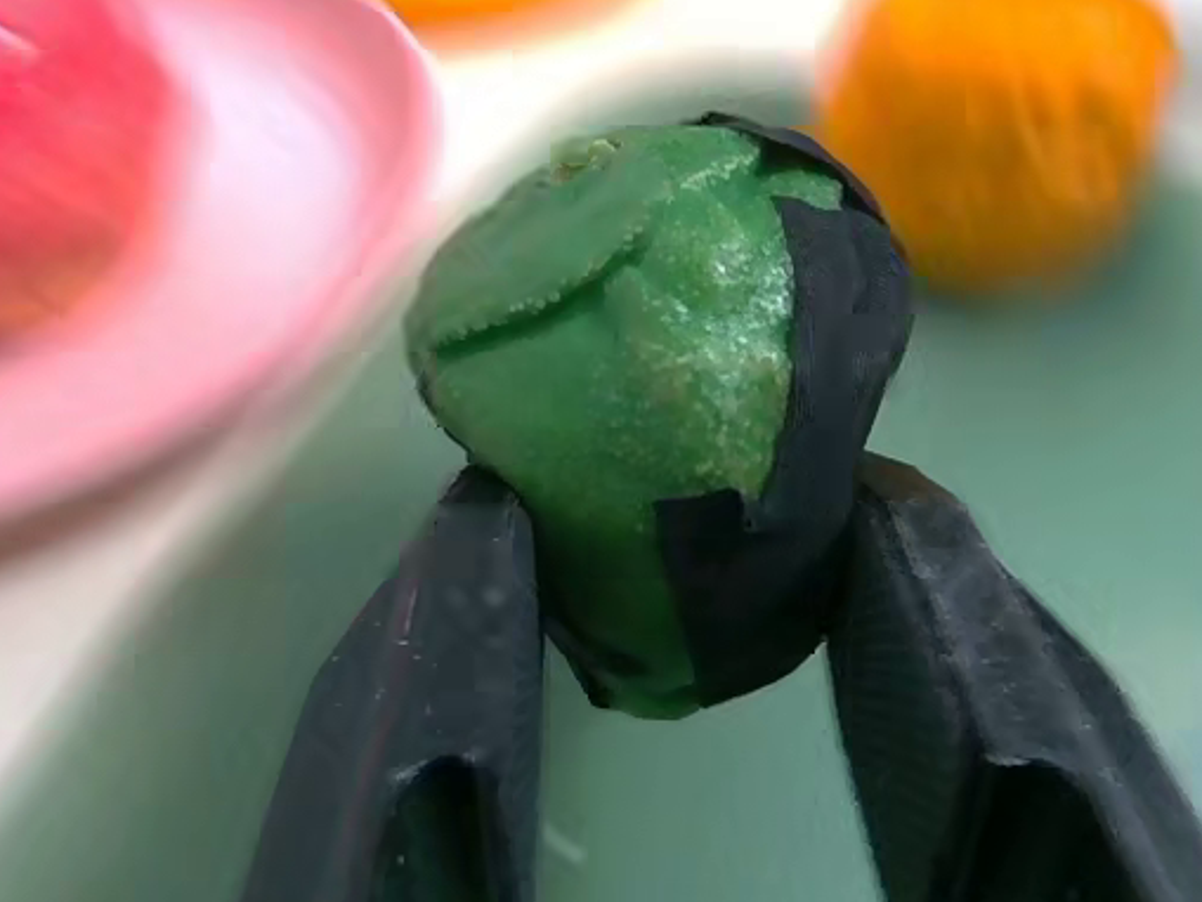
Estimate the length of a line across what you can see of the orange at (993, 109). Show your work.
Real size ~ 6.5 cm
Edges: (825, 57), (1147, 157)
Size in pixels = sqrt((1147 - 825)**2 + (157 - 57)**2) = 337 px
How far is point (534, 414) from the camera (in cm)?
7.7
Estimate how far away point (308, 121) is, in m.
0.231
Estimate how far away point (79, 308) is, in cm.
18.2
